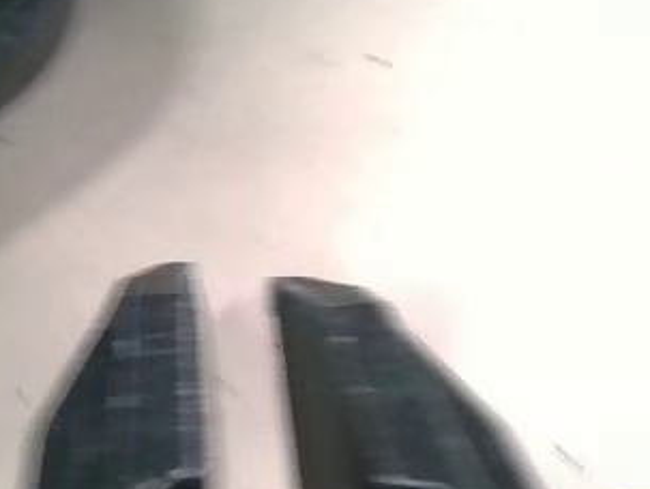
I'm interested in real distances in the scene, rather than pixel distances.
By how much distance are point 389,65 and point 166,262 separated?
53 mm

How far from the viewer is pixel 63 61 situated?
0.136m

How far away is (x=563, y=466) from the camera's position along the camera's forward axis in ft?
0.454

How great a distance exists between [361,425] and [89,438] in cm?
2.3

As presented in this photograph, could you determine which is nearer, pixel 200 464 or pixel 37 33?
pixel 200 464

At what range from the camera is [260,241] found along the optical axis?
135 millimetres

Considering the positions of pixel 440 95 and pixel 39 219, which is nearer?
pixel 39 219

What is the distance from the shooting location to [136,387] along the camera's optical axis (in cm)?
7.5

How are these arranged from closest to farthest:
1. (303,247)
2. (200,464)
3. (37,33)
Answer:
(200,464) → (37,33) → (303,247)

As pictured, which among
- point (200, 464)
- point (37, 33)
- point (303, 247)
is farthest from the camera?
point (303, 247)

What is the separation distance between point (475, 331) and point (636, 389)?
28mm

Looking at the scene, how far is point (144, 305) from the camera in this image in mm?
97

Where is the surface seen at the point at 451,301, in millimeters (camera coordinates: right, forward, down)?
(20, 142, 9)

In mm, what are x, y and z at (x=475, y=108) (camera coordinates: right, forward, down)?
(25, 154, -23)

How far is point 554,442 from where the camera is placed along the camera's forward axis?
0.139m

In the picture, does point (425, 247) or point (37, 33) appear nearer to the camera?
point (37, 33)

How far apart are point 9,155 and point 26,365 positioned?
3.4cm

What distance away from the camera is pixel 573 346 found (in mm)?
145

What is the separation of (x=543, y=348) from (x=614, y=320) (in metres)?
0.014

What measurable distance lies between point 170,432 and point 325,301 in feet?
0.112

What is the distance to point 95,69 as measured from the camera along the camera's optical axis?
137mm

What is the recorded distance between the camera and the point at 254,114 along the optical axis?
5.60 inches

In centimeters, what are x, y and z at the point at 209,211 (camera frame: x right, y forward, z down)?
(-1.8, 13.5, -0.5)
